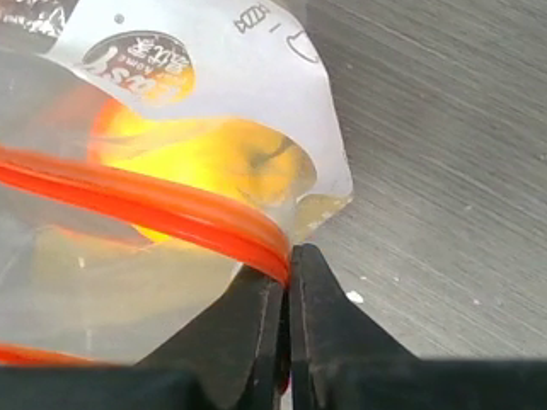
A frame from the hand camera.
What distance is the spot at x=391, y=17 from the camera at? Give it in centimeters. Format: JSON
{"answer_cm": 36.6}
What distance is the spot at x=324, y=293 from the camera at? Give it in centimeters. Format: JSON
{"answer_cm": 10.9}
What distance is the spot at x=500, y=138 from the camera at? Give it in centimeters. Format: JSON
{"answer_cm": 35.3}
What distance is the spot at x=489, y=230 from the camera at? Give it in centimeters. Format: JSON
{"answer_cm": 35.9}
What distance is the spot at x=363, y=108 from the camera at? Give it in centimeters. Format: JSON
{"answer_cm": 37.4}
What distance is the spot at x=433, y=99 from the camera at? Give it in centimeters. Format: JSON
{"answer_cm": 36.3}
